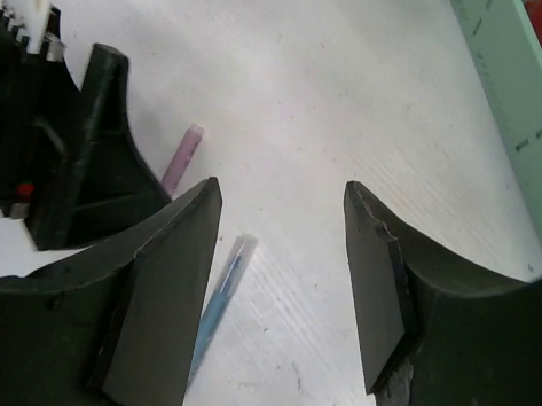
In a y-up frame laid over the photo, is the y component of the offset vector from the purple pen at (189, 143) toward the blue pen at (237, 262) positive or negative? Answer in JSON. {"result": "negative"}
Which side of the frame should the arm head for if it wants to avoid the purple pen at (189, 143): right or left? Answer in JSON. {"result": "right"}
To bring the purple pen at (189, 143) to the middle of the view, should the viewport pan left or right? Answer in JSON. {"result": "left"}
